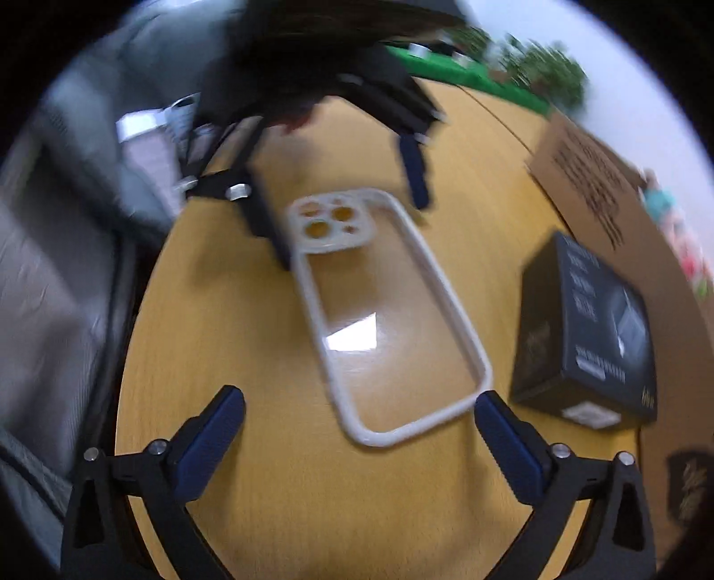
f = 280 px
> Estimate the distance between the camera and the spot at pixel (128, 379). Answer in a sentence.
The photo places the spot at pixel (128, 379) at a depth of 11.1 cm.
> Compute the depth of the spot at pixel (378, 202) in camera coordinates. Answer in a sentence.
The spot at pixel (378, 202) appears at a camera distance of 19.9 cm.
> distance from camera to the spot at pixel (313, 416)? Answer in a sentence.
From where the picture was taken, the spot at pixel (313, 416) is about 12.0 cm away.
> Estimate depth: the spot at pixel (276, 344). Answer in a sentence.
From the viewpoint of this photo, the spot at pixel (276, 344) is 13.7 cm away.
